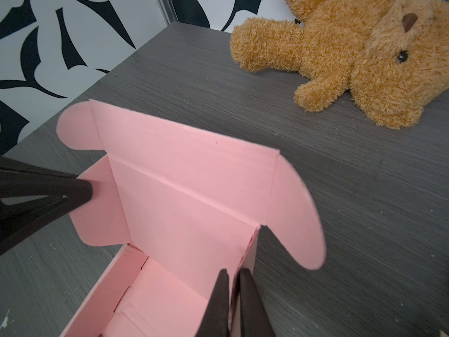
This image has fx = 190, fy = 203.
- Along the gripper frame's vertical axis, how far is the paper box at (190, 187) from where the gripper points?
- 2.5 cm up.
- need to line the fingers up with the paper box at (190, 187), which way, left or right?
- Left.
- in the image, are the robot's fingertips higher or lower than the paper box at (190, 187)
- Lower.
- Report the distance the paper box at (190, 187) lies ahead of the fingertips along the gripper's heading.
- 3.9 cm.
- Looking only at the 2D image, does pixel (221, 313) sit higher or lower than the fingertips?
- Lower.
